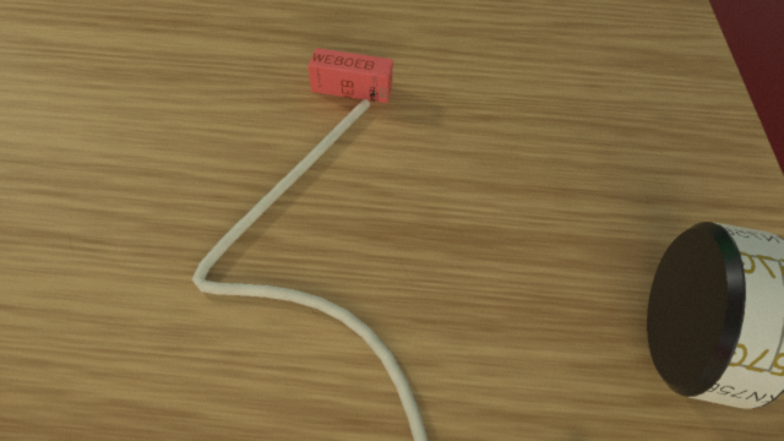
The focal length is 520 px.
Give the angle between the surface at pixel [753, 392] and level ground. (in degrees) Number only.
78
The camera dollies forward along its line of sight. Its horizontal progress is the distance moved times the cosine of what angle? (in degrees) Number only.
56
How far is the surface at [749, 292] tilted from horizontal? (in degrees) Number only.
15
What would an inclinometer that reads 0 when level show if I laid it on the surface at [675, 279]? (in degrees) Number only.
90
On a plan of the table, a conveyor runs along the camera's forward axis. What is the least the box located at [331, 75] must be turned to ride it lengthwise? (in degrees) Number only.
82
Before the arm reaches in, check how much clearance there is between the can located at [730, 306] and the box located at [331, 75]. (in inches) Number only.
8.2
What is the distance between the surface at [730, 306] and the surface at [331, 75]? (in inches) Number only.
11.0
